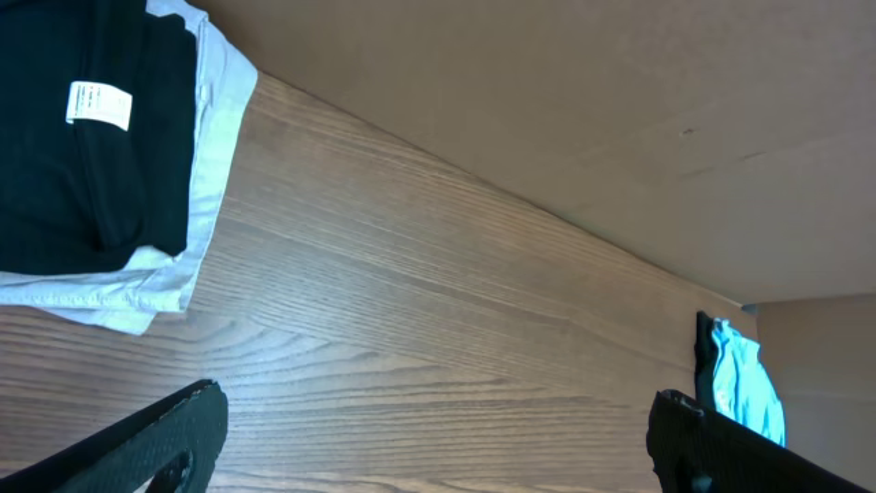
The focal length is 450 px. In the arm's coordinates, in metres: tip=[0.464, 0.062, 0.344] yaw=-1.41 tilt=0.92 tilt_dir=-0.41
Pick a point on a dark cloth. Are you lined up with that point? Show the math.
Dark cloth: at (92, 177)
Going straight down, the gripper lands at: (194, 381)
Gap right in the picture ≈ -0.088 m
Gap up in the picture ≈ 0.121 m
Picture right, in the arm's axes = (cos(yaw), sin(yaw)) = (cos(-1.41), sin(-1.41)) = (0.160, -0.987)
Picture up, in the arm's axes = (-sin(yaw), cos(yaw)) = (0.987, 0.160)
Move = gap right × picture right + gap up × picture up = -0.088 × (0.160, -0.987) + 0.121 × (0.987, 0.160) = (0.105, 0.106) m
Goal = tip + move = (0.464, 0.062) + (0.105, 0.106) = (0.569, 0.168) m
Distance to move = √(0.105² + 0.106²) = 0.149 m
Lined up (within 0.02 m)? 0.149 ≥ 0.02, so no
